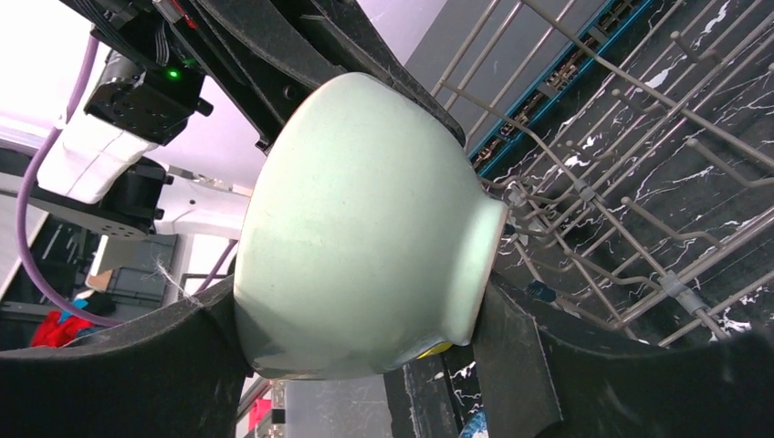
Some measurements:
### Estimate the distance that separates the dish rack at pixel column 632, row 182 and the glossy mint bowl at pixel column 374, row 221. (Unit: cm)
32.3 centimetres

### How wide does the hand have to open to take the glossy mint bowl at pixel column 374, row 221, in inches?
2.8 inches

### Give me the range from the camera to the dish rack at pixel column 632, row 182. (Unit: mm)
342 millimetres

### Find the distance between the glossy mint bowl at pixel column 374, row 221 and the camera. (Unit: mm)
106 millimetres

